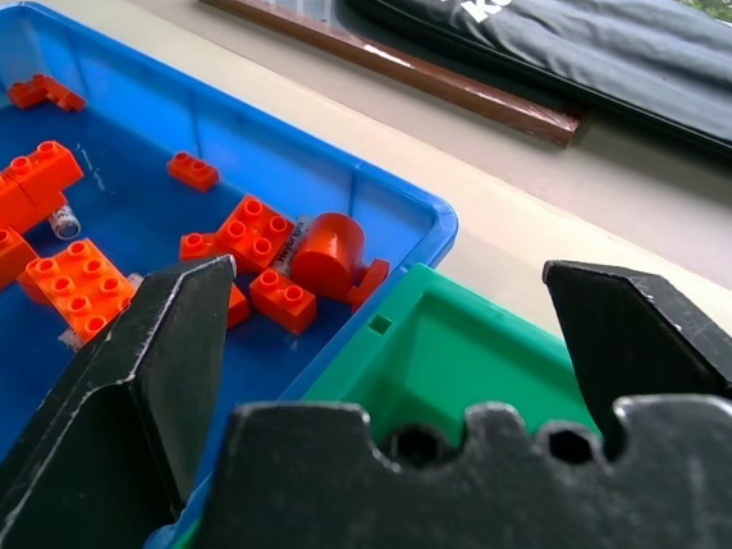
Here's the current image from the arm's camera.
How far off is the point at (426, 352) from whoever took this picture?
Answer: Roughly 194 mm from the viewpoint.
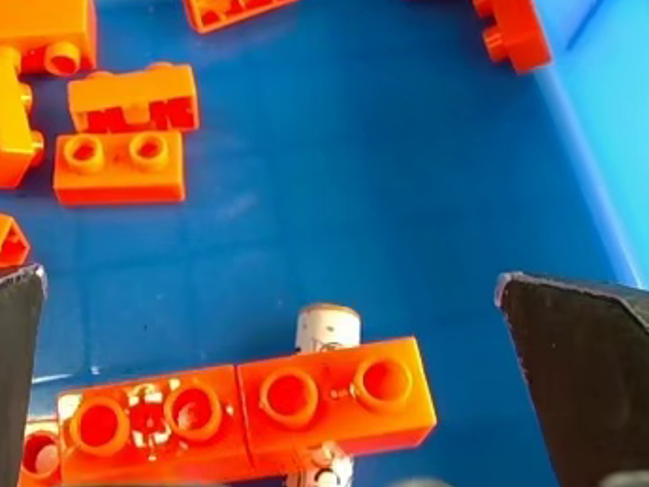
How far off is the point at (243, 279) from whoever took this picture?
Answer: Roughly 180 mm from the viewpoint.
